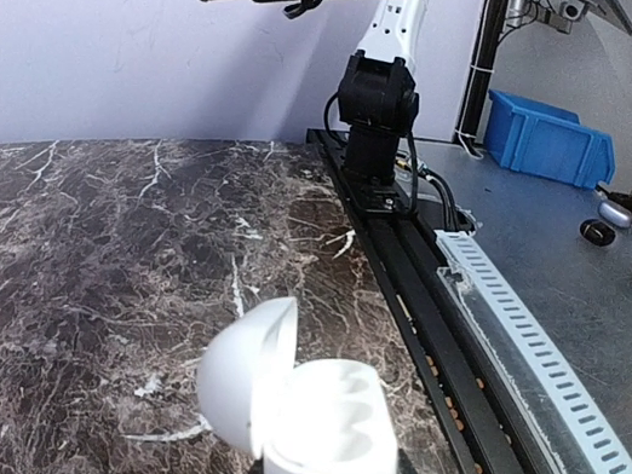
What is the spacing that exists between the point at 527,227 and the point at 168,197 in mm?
422

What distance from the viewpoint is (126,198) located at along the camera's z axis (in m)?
0.415

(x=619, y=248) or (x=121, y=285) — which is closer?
(x=121, y=285)

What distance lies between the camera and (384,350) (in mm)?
274

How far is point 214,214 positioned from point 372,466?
36.9 centimetres

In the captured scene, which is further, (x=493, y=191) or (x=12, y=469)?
(x=493, y=191)

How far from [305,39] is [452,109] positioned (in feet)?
0.978

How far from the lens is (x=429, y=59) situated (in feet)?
2.178

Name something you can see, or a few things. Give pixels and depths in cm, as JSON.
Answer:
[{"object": "open case", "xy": [320, 435], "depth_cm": 6.6}]

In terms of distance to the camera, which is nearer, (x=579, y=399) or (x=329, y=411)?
(x=329, y=411)

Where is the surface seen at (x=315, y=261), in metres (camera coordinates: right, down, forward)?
(-0.001, 0.021, 0.357)

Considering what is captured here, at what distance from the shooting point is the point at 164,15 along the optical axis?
558 millimetres

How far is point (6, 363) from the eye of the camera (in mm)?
210

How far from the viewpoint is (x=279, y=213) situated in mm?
423

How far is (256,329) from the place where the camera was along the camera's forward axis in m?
0.077

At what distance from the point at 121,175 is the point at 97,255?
6.71 inches

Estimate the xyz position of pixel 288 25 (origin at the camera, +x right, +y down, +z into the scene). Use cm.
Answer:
(-4.4, -33.5, 60.1)

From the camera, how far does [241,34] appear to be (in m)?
0.597
